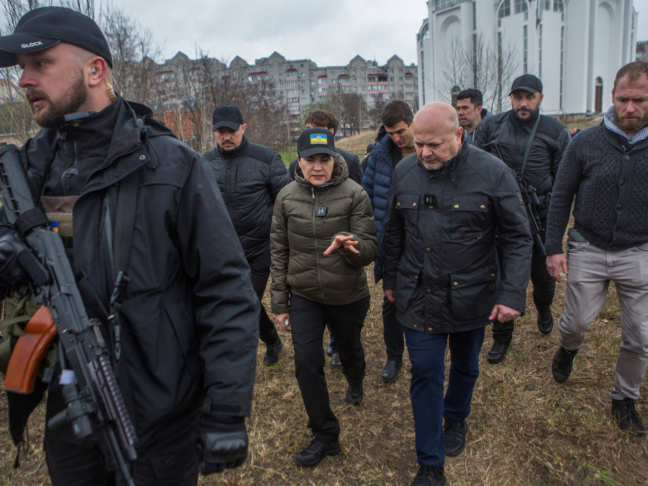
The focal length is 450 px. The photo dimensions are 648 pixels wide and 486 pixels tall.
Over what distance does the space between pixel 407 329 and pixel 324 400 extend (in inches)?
28.9

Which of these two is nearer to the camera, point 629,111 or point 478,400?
point 629,111

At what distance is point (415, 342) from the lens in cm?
281

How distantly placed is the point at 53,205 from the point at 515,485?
296cm

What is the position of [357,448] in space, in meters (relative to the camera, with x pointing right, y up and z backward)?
(0.24, -1.49, -3.25)

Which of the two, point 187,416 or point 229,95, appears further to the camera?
point 229,95

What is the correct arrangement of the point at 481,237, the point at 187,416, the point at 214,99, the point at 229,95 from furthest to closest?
the point at 229,95 → the point at 214,99 → the point at 481,237 → the point at 187,416

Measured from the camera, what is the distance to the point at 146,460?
1.63m

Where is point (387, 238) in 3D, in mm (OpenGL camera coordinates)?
(443, 34, -3113)

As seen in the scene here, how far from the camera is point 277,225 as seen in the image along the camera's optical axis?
338 cm

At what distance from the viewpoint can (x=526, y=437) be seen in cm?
319

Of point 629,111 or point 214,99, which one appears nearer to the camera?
point 629,111

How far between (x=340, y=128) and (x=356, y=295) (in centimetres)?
6746

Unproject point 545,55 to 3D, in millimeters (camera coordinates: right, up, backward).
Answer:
(18584, 15680, -37498)

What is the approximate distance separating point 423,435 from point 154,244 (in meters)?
2.02

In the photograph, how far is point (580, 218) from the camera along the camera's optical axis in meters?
3.27

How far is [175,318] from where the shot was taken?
163 centimetres

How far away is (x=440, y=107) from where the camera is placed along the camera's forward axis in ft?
8.93

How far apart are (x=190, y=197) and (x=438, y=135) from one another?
1645mm

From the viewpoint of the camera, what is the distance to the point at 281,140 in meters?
31.6

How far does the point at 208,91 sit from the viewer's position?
585 inches

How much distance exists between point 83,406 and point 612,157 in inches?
132

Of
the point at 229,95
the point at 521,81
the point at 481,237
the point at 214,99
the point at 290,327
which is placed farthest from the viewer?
the point at 229,95
